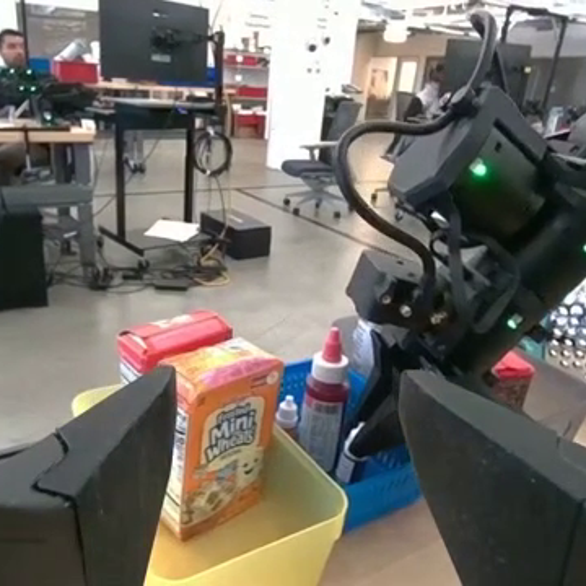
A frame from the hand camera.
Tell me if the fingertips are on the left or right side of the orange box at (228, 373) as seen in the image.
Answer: right
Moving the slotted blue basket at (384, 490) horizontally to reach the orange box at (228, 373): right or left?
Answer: left
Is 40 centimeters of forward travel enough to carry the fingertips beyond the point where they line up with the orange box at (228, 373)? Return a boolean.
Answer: true
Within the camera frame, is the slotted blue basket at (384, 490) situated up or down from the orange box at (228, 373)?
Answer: down
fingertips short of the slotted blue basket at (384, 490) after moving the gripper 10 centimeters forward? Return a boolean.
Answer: true
